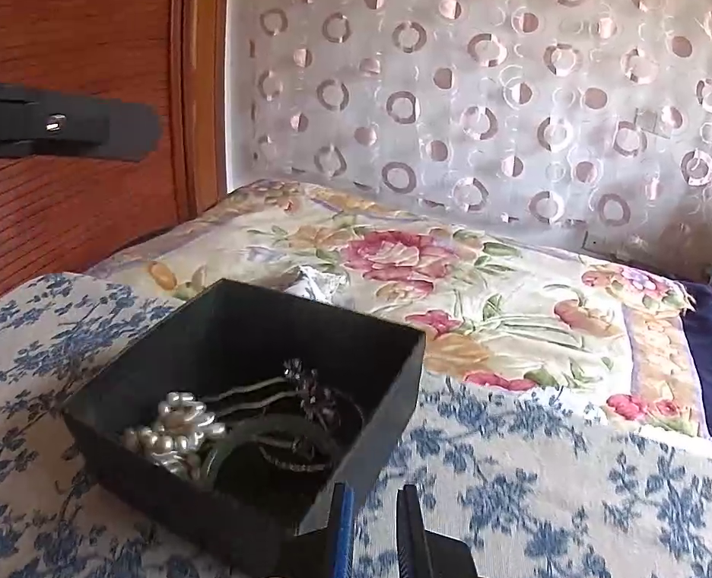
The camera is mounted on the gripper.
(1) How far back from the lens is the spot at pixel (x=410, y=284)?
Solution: 1.01m
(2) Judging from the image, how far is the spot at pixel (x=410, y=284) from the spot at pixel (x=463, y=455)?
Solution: 0.79m
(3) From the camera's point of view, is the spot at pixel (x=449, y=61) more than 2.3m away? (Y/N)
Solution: N
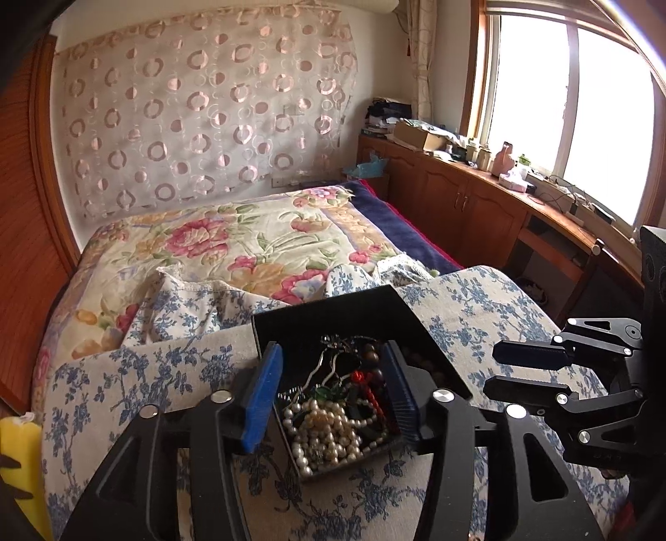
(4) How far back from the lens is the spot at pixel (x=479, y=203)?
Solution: 1.17m
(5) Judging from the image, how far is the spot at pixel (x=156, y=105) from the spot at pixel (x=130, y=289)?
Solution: 1.37m
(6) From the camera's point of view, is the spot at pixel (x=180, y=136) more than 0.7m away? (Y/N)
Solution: Y
